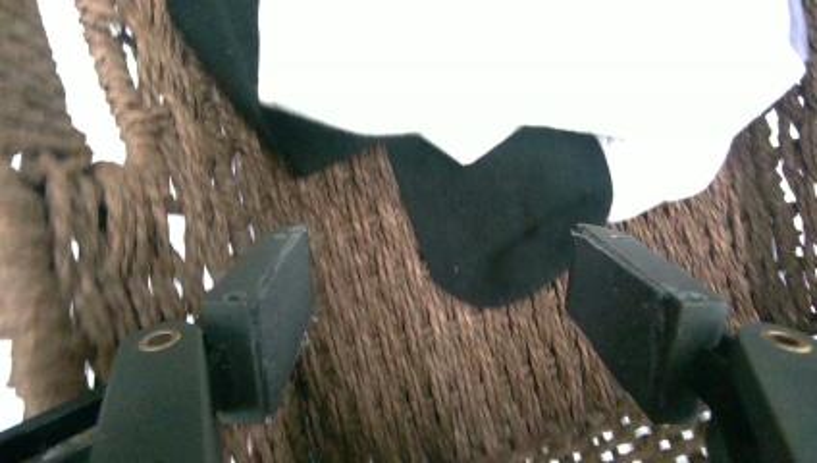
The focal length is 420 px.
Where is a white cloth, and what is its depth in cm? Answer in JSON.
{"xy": [521, 66], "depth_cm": 16.2}
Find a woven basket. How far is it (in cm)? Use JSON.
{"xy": [386, 384], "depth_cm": 18.6}
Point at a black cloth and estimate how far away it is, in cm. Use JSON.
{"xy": [501, 232], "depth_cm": 17.8}
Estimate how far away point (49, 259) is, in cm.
8.0
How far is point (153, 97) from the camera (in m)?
0.128
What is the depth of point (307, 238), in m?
0.104
